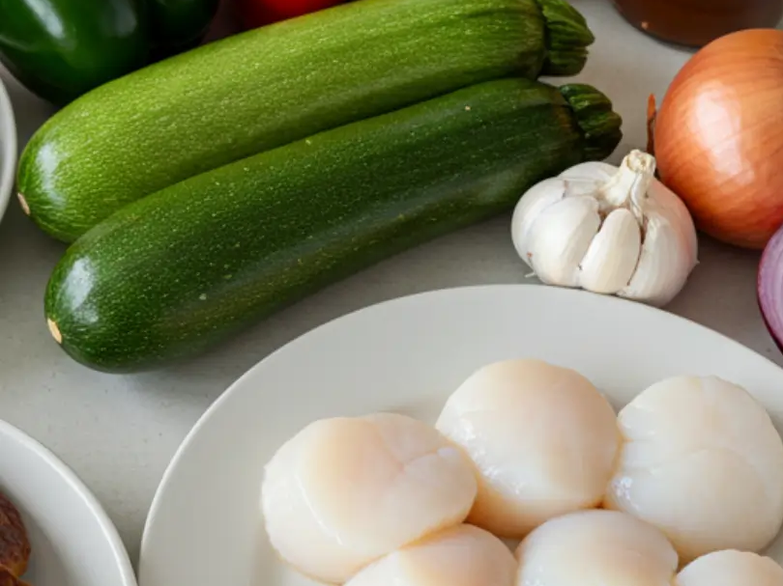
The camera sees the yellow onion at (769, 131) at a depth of 57.3 cm.
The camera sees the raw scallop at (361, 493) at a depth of 49.5 cm.
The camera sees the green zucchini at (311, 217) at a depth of 56.8 cm.
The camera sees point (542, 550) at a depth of 49.6 cm.
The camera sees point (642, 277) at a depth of 57.5 cm.
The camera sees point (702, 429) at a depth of 51.7 cm.
